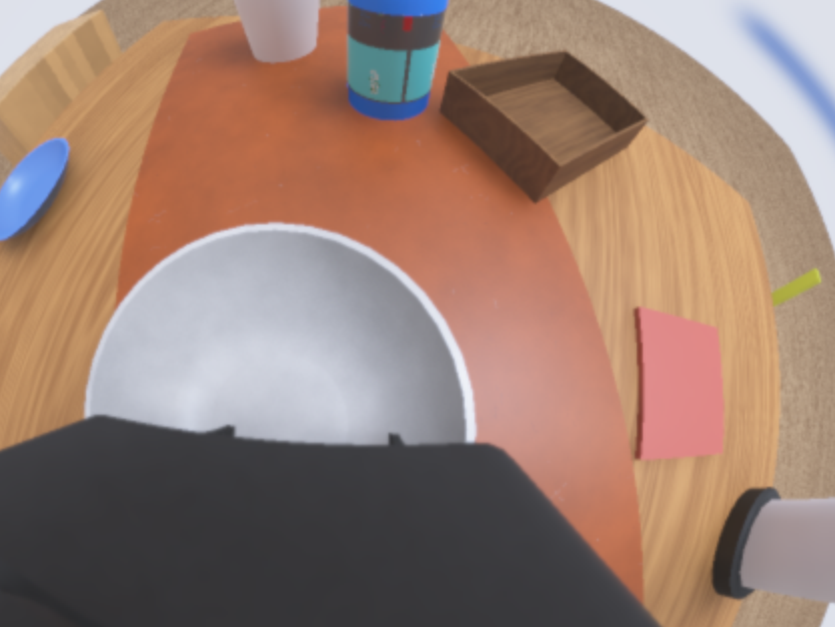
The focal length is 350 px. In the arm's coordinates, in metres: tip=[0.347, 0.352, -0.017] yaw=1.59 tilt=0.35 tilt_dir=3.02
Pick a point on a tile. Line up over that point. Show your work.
Tile: pixel (677, 387)
Spot straight below the gripper: (313, 435)
Gap right in the picture ~ 0.211 m
Gap up in the picture ~ 0.012 m
Picture right, in the arm's axes = (cos(yaw), sin(yaw)) = (cos(1.59), sin(1.59)) = (-0.019, 1.000)
Picture up, in the arm's axes = (-sin(yaw), cos(yaw)) = (-1.000, -0.019)
Move = gap right * picture right + gap up * picture up = 0.211 * (-0.019, 1.000) + 0.012 * (-1.000, -0.019) = (-0.016, 0.211) m
New position = tip + move = (0.347, 0.352) + (-0.016, 0.211) = (0.331, 0.563) m
Distance to move = sqrt((-0.016)**2 + 0.211**2) = 0.212 m
Already lined up (within 0.02 m)? 0.212 >= 0.02, so no
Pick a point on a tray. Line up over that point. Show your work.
Tray: pixel (547, 111)
Spot straight below the gripper: (313, 435)
Gap right in the picture ~ 0.161 m
Gap up in the picture ~ 0.230 m
Picture right, in the arm's axes = (cos(yaw), sin(yaw)) = (cos(1.59), sin(1.59)) = (-0.019, 1.000)
Picture up, in the arm's axes = (-sin(yaw), cos(yaw)) = (-1.000, -0.019)
Move = gap right * picture right + gap up * picture up = 0.161 * (-0.019, 1.000) + 0.230 * (-1.000, -0.019) = (-0.233, 0.157) m
New position = tip + move = (0.347, 0.352) + (-0.233, 0.157) = (0.114, 0.509) m
Distance to move = sqrt((-0.233)**2 + 0.157**2) = 0.281 m
Already lined up (within 0.02 m)? 0.281 >= 0.02, so no
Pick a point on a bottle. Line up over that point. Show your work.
Bottle: pixel (395, 23)
Spot straight below the gripper: (313, 435)
Gap right in the picture ~ 0.032 m
Gap up in the picture ~ 0.194 m
Picture right, in the arm's axes = (cos(yaw), sin(yaw)) = (cos(1.59), sin(1.59)) = (-0.019, 1.000)
Picture up, in the arm's axes = (-sin(yaw), cos(yaw)) = (-1.000, -0.019)
Move = gap right * picture right + gap up * picture up = 0.032 * (-0.019, 1.000) + 0.194 * (-1.000, -0.019) = (-0.195, 0.028) m
New position = tip + move = (0.347, 0.352) + (-0.195, 0.028) = (0.152, 0.380) m
Distance to move = sqrt((-0.195)**2 + 0.028**2) = 0.197 m
Already lined up (within 0.02 m)? 0.197 >= 0.02, so no
